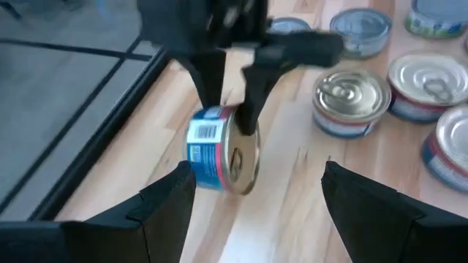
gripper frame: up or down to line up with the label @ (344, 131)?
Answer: down
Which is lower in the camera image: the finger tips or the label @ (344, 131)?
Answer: the finger tips
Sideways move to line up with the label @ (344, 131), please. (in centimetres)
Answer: right: 11.6 cm
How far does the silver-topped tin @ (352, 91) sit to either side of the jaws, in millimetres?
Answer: right: 127 mm
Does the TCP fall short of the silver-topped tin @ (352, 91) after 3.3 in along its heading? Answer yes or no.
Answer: yes
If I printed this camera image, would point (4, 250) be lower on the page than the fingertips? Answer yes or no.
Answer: yes
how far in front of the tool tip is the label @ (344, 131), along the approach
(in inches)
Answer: ~6.5 in
